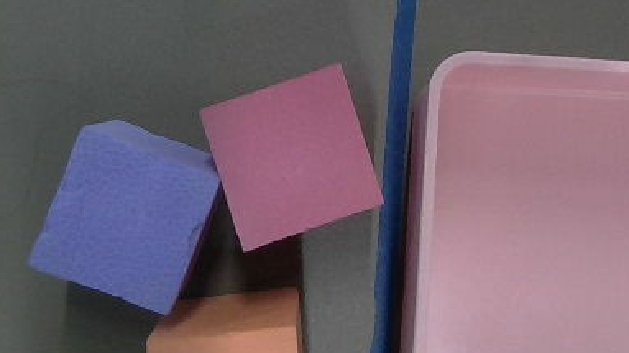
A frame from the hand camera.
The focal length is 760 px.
* **the purple cube at <127, 217> depth (from camera):** 0.29 m.
* **grip width for the magenta cube at <291, 156>:** 0.06 m.
* **the magenta cube at <291, 156> → the purple cube at <127, 217> length:** 0.07 m.
